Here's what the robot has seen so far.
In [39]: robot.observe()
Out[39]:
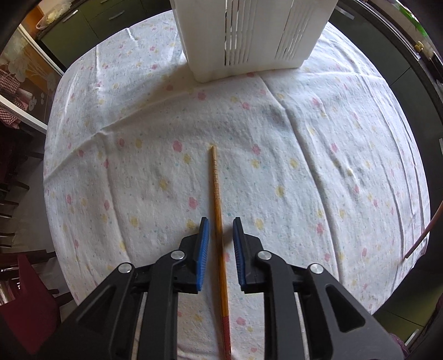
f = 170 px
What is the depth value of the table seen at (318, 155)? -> 5.5 inches.
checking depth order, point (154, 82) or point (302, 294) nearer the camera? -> Point (302, 294).
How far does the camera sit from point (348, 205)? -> 5.2 inches.
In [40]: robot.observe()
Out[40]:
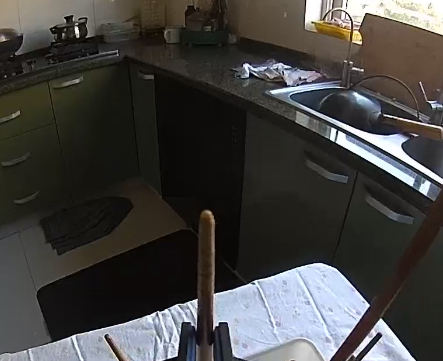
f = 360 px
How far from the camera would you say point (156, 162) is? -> 69.7 inches.
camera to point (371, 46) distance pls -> 46.7 inches.
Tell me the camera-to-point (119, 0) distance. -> 79.4 inches.
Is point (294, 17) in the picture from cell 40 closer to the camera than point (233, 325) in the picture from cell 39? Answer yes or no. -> No.
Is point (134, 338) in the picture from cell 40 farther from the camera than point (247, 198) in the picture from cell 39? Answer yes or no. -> Yes.
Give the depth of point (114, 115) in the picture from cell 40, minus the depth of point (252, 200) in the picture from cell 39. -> 64.5 inches.
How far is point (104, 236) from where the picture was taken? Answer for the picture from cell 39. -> 5.1 inches.
